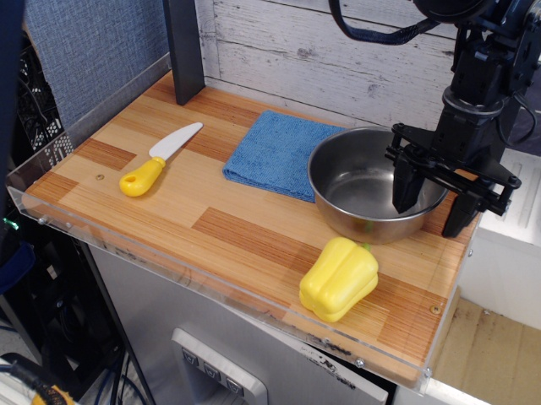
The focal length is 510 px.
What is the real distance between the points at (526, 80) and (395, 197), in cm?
13.0
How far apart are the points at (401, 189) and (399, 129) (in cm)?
4.8
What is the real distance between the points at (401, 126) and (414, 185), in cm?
5.0
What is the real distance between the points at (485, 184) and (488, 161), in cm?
1.8
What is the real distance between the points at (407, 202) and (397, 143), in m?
0.052
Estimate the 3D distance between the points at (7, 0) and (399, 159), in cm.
33.0
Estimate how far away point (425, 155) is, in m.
0.409
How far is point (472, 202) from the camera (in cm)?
37.2
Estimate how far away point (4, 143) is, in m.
0.129
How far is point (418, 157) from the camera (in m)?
0.406
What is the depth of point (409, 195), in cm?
42.3
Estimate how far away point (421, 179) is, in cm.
42.5
